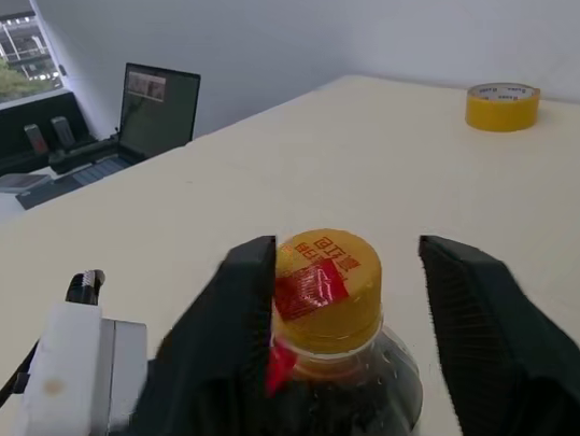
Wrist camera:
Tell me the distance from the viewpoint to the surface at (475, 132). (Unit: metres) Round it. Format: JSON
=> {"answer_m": 0.54}
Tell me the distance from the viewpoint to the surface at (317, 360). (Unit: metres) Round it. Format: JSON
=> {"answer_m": 0.10}
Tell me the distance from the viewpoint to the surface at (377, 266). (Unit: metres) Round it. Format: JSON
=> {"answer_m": 0.10}
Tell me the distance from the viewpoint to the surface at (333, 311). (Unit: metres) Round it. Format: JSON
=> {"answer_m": 0.09}
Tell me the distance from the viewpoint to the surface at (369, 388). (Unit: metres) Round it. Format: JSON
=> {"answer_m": 0.11}
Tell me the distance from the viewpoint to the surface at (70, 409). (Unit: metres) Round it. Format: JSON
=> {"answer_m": 0.10}
